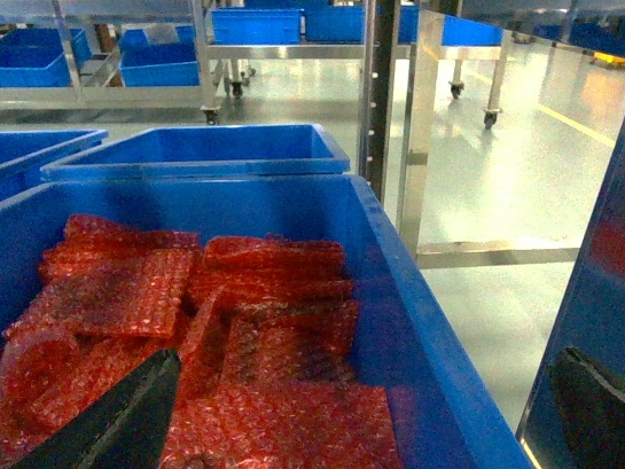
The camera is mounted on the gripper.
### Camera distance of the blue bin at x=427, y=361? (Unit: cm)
Approx. 19.4 cm.

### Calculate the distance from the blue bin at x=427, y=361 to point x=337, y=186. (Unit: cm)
Approx. 34.0 cm.

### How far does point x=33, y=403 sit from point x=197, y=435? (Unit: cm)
Approx. 12.8 cm.

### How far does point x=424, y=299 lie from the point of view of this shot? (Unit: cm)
Approx. 23.8 cm.

